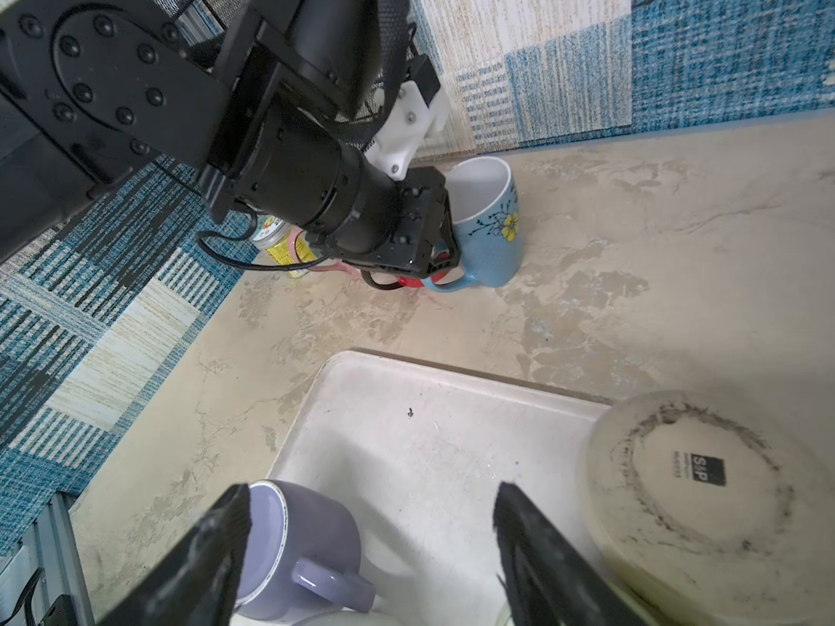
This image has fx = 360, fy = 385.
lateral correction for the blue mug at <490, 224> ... right
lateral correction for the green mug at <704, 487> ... right
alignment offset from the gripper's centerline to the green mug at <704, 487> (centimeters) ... right: 14.0, then down: 4.3
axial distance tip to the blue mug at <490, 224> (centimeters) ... 23.6
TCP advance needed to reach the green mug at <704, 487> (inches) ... 1.5
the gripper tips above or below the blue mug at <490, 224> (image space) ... below
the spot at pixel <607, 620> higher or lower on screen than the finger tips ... lower
